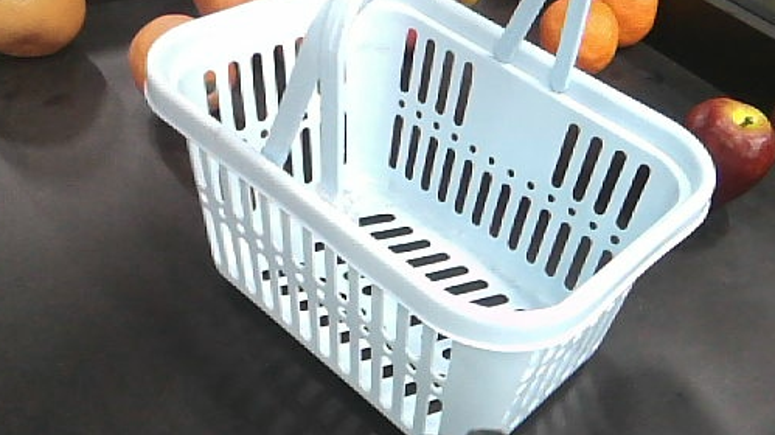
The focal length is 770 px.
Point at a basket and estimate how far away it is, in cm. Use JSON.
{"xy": [437, 201], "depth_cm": 54.6}
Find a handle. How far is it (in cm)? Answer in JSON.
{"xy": [319, 62], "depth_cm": 29.4}
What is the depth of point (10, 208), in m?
0.51
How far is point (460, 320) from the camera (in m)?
0.31
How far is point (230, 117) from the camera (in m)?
0.44
